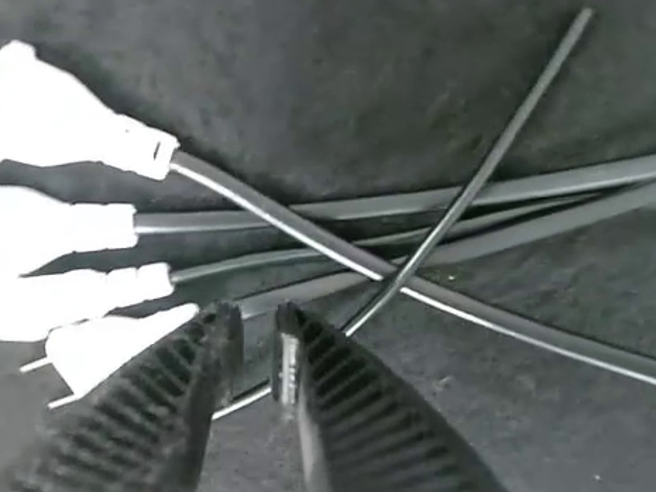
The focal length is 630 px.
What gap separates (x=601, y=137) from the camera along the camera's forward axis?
0.133 meters

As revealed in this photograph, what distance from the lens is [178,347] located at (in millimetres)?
114

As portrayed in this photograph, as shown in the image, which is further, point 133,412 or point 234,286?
point 234,286

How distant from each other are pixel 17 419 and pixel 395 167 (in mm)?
123

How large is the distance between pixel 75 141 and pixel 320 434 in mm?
78

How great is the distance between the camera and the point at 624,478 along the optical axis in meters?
0.173

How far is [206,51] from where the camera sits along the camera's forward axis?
12.7cm

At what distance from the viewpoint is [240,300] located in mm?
151

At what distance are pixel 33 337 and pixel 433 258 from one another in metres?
0.095

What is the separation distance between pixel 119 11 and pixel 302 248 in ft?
0.204

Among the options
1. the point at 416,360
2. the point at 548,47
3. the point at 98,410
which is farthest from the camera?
the point at 416,360

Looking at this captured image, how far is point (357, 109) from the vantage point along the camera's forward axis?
0.131 meters

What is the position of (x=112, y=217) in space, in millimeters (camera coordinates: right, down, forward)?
(-47, -6, 137)

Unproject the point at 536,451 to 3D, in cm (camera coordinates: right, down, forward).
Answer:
(5.5, 5.4, 17.0)

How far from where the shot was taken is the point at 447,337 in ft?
0.508

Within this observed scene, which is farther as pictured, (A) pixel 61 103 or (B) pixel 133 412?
(A) pixel 61 103

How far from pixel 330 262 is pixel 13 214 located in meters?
0.070

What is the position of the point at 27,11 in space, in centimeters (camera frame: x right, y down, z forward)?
(-6.0, -4.7, 12.5)

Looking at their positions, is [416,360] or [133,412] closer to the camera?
[133,412]

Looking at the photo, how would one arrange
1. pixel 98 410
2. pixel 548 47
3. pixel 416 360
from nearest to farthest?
pixel 98 410 → pixel 548 47 → pixel 416 360

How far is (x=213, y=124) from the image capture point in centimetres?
13.3

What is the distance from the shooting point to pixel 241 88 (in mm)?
130
